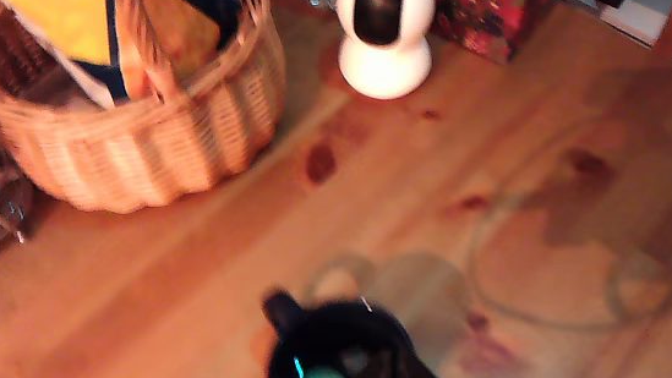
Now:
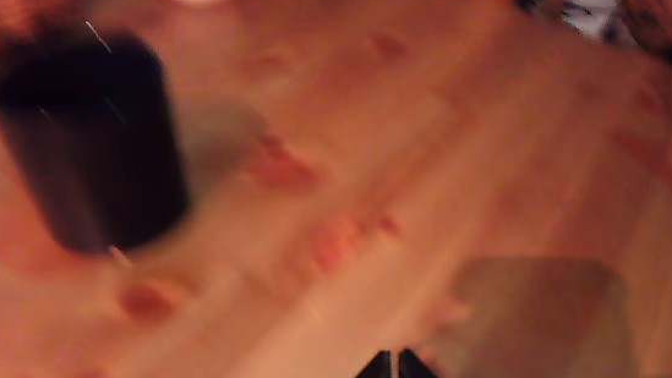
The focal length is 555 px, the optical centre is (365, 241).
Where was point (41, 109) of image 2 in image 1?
[301, 362]
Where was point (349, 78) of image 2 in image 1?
[550, 225]
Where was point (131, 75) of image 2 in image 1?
[376, 330]
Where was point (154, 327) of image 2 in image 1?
out of view
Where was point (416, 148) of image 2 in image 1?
[622, 334]
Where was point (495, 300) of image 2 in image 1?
out of view
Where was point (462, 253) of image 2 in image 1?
out of view
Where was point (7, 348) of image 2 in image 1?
out of view
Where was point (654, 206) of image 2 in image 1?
out of view
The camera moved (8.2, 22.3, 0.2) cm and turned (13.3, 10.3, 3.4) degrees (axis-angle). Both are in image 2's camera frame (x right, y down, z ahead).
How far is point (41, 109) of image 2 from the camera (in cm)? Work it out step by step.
In image 1: (301, 362)
Lens distortion: small
Corrected for the turn = (301, 362) rotated by (-13.3, -10.3, -3.4) degrees = (198, 523)
Parallax in y = 523 - 109 = 414 px
Pixels from centre = 523 - 241 = 282 px
Depth = (focal length × move down - pixels from centre × move ahead) / parallax = (555 × 22.3 - 282 × 0.2) / 414 = (12376.5 - 56.4) / 414 = 12320.1 / 414 = 29.8 cm
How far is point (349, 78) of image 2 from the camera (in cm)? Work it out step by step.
In image 1: (550, 225)
Lens distortion: small
Corrected for the turn = (550, 225) rotated by (-13.3, -10.3, -3.4) degrees = (449, 346)
Parallax in y = 346 - 78 = 268 px
Pixels from centre = 346 - 241 = 105 px
Depth = (focal length × move down - pixels from centre × move ahead) / parallax = (555 × 22.3 - 105 × 0.2) / 268 = (12376.5 - 21) / 268 = 12355.5 / 268 = 46.1 cm
